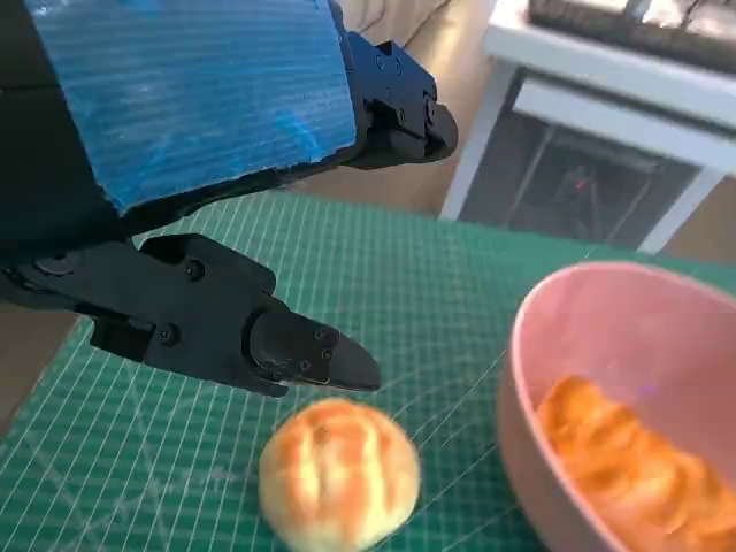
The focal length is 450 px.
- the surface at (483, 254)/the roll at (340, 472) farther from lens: The surface at (483, 254)
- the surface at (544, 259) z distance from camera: 42.3 centimetres
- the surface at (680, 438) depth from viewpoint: 28.8 centimetres
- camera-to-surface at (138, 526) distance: 21.4 centimetres
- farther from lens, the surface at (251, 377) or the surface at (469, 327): The surface at (469, 327)
